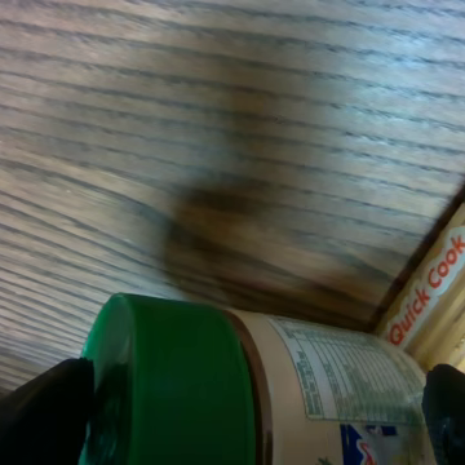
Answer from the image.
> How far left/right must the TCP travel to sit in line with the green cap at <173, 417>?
left 0.015 m
